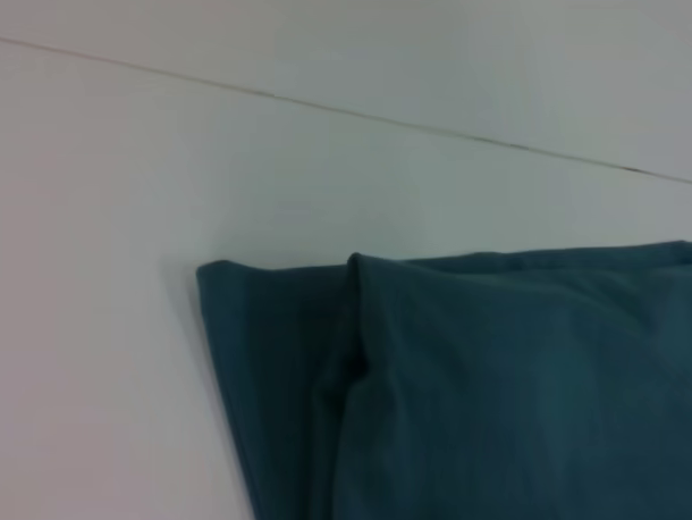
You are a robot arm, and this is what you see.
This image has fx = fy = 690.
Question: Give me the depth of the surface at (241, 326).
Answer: 27.2 cm

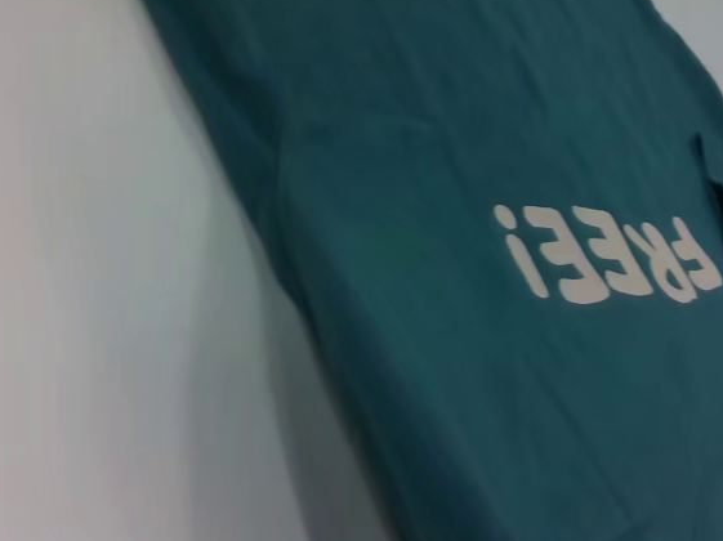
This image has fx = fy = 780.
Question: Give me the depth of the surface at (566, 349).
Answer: 33.5 cm

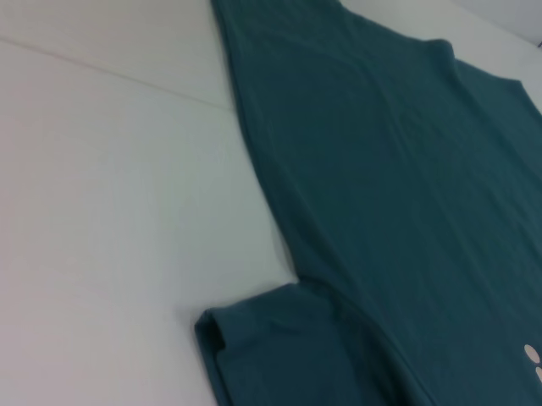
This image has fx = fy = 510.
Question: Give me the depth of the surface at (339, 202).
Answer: 35.7 cm

